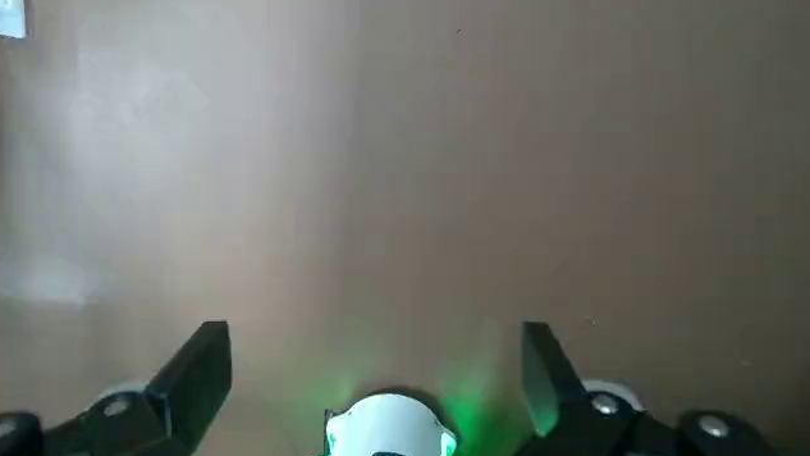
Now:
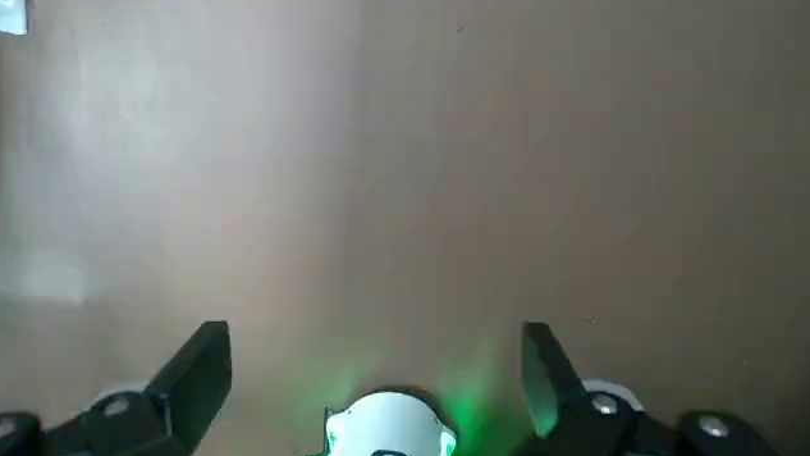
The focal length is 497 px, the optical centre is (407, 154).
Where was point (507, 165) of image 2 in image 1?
[505, 166]
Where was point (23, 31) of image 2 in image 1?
[23, 35]
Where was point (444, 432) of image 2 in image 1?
[445, 433]
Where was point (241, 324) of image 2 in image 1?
[239, 324]
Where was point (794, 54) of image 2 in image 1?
[791, 54]
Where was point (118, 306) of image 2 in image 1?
[118, 308]
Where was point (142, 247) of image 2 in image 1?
[142, 249]
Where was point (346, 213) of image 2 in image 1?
[345, 214]
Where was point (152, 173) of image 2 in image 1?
[152, 175]
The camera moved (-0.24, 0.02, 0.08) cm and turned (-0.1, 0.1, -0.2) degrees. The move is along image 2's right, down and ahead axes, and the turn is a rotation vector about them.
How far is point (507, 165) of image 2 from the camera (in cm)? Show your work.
In image 1: (505, 166)
Lens distortion: small
With the camera's turn undone = (505, 166) rotated by (0.1, -0.1, 0.2) degrees = (504, 165)
Parallax in x = 504 - 507 = -3 px, too small to triangulate
Depth by eye ≈ 58.7 cm
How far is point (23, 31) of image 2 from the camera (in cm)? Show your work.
In image 1: (23, 35)
Lens distortion: small
With the camera's turn undone = (23, 35) rotated by (0.1, -0.1, 0.2) degrees = (22, 33)
Parallax in y = 33 - 31 = 2 px, too small to triangulate
Depth by eye ≈ 55.6 cm
